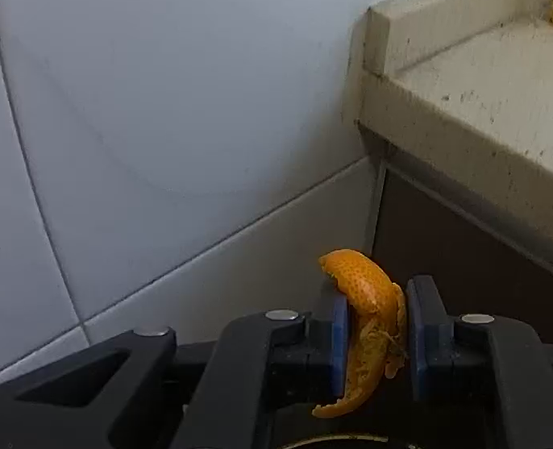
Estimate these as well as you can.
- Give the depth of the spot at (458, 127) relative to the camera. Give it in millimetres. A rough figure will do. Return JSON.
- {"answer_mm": 315}
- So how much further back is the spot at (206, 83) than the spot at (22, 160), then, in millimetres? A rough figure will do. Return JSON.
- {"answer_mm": 45}
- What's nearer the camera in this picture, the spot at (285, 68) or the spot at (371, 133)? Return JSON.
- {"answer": "spot at (285, 68)"}
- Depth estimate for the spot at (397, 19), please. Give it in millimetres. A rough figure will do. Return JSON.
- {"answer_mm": 320}
